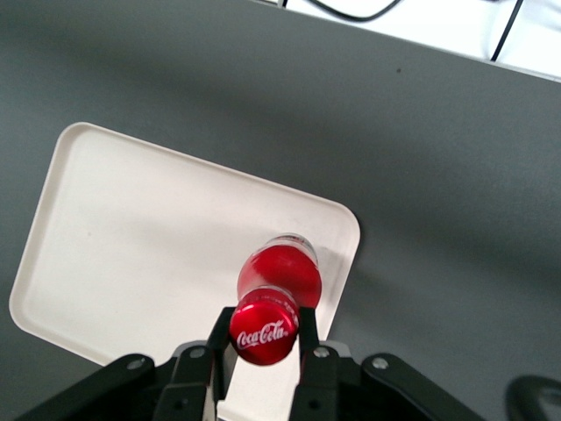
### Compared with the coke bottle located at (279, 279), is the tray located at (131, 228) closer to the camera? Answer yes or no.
no

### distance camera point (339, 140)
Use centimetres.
37.0

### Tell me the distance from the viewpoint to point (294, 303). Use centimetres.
13.7

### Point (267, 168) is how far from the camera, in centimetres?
38.1

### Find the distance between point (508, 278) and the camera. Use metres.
0.339

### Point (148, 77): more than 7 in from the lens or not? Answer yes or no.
yes

